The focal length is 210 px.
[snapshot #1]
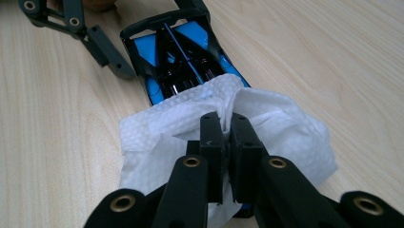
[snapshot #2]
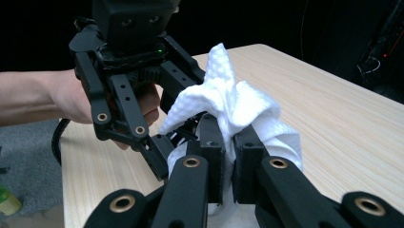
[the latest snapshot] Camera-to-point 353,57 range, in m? 1.56
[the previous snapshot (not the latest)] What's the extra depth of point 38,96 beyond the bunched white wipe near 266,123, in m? 0.06
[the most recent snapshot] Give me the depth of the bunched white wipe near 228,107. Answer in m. 0.09
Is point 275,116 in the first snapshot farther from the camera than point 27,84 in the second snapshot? no
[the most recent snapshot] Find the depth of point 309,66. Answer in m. 0.56
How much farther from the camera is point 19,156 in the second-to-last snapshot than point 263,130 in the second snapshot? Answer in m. 0.04
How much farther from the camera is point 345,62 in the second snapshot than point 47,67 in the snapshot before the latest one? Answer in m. 1.41
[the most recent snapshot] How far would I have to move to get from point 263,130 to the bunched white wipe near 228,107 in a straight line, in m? 0.02
